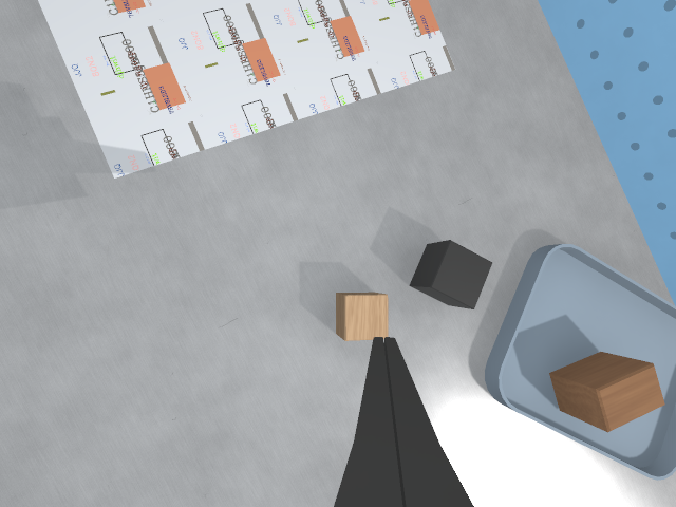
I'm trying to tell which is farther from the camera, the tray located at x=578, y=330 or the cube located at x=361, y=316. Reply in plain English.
In terms of distance to the camera, between the tray located at x=578, y=330 and the cube located at x=361, y=316 the larger belongs to the tray.
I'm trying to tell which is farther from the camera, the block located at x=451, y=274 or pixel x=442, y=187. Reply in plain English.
In terms of distance to the camera, between the block located at x=451, y=274 and pixel x=442, y=187 the larger belongs to pixel x=442, y=187.
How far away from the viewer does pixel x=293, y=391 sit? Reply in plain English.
In camera coordinates, pixel x=293, y=391 has a depth of 27 cm.
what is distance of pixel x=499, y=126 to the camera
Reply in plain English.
Seen from the camera, pixel x=499, y=126 lies at a depth of 33 cm.
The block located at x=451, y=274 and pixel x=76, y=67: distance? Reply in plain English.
The distance separating the block located at x=451, y=274 and pixel x=76, y=67 is roughly 31 cm.
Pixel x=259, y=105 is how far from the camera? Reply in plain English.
The estimated depth of pixel x=259, y=105 from the camera is 28 cm.
